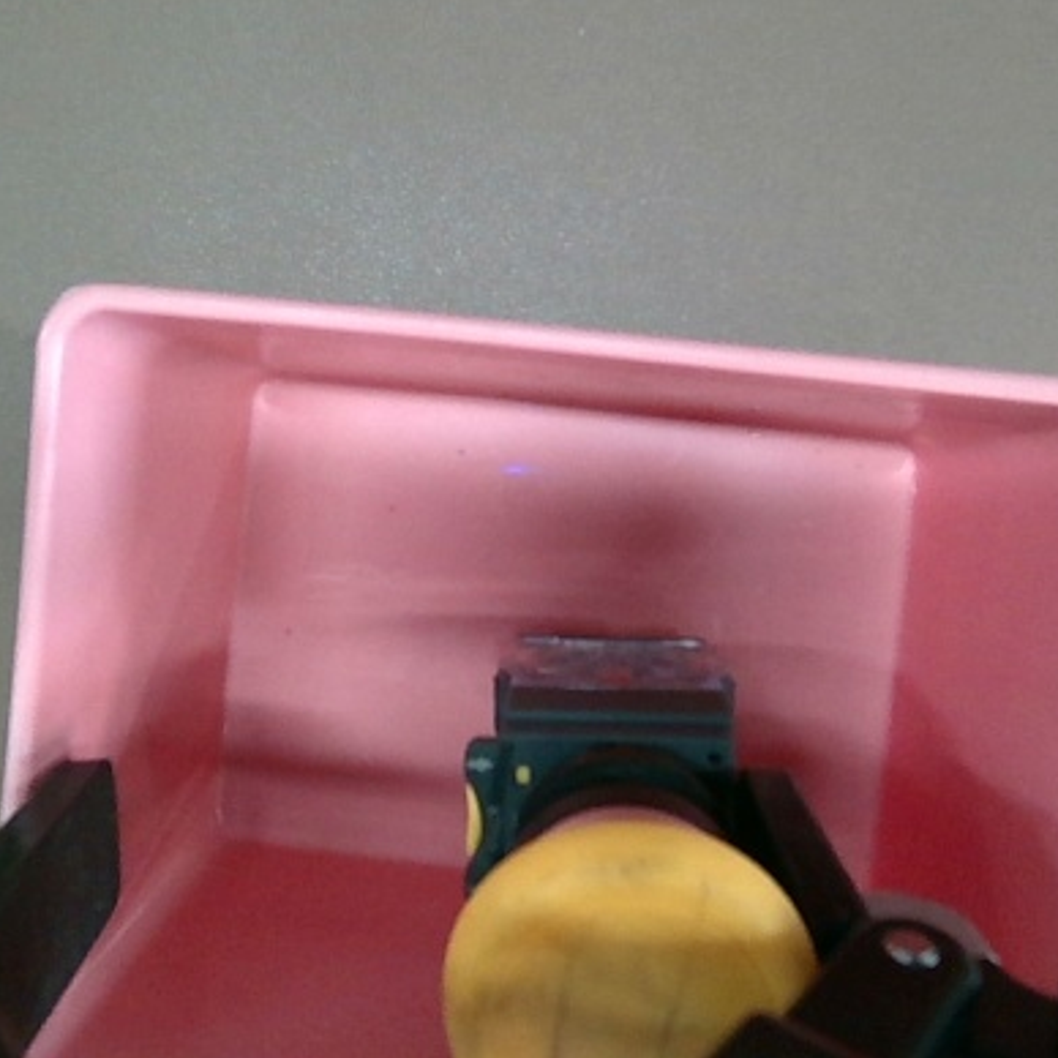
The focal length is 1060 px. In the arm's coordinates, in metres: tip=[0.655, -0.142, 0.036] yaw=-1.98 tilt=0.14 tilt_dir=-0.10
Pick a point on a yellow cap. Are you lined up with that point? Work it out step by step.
Yellow cap: pixel (623, 939)
Where the gripper would land: (456, 726)
Gap right in the picture ≈ 0.025 m
Gap up in the picture ≈ 0.002 m
Picture right, in the arm's axes = (cos(yaw), sin(yaw)) = (cos(-1.98), sin(-1.98)) = (-0.398, -0.917)
Picture up, in the arm's axes = (-sin(yaw), cos(yaw)) = (0.917, -0.398)
Move = gap right × picture right + gap up × picture up = 0.025 × (-0.398, -0.917) + 0.002 × (0.917, -0.398) = (-0.008, -0.024) m
Goal = tip + move = (0.655, -0.142) + (-0.008, -0.024) = (0.647, -0.166) m
Distance to move = √((-0.008)² + (-0.024)²) = 0.025 m
Lined up (within 0.02 m)? 0.025 ≥ 0.02, so no
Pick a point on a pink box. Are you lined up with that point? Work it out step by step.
Pink box: pixel (301, 514)
Where the gripper would land: (456, 726)
Gap right in the picture ≈ -0.029 m
Gap up in the picture ≈ 0.041 m
Picture right, in the arm's axes = (cos(yaw), sin(yaw)) = (cos(-1.98), sin(-1.98)) = (-0.398, -0.917)
Picture up, in the arm's axes = (-sin(yaw), cos(yaw)) = (0.917, -0.398)
Move = gap right × picture right + gap up × picture up = -0.029 × (-0.398, -0.917) + 0.041 × (0.917, -0.398) = (0.049, 0.010) m
Goal = tip + move = (0.655, -0.142) + (0.049, 0.010) = (0.704, -0.132) m
Distance to move = √(0.049² + 0.010²) = 0.050 m
Lined up (within 0.02 m)? 0.050 ≥ 0.02, so no
